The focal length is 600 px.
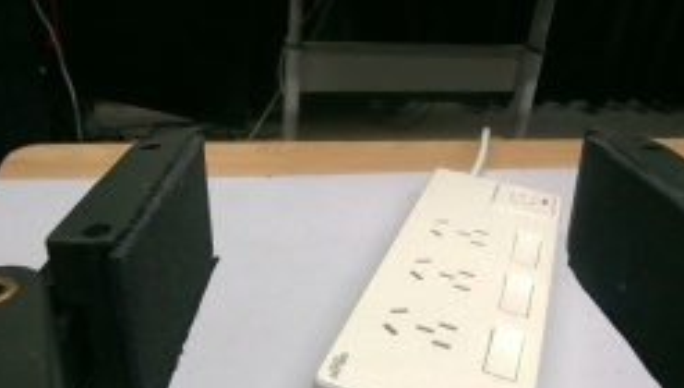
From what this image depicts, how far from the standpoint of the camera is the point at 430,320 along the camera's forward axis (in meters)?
0.28

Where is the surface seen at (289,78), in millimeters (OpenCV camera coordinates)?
(-152, -335, 1759)

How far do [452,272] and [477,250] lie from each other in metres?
0.03

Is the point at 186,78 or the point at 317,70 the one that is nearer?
the point at 317,70

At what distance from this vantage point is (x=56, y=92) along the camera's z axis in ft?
5.87

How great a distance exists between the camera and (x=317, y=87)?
6.068 ft

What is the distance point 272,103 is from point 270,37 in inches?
8.77

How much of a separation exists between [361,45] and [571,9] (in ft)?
3.37

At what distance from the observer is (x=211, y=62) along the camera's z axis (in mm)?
2021

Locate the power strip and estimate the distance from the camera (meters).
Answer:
(455, 311), 0.284 meters

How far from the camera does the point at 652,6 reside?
2.40 m

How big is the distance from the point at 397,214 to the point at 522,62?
5.371 feet

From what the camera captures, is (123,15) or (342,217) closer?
(342,217)

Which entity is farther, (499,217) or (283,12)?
(283,12)

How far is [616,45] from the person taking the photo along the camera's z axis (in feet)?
8.04

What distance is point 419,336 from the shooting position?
0.27 m

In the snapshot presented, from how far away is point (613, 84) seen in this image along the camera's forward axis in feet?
8.32

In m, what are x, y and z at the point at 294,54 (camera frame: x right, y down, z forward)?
(-0.134, -0.400, 1.728)
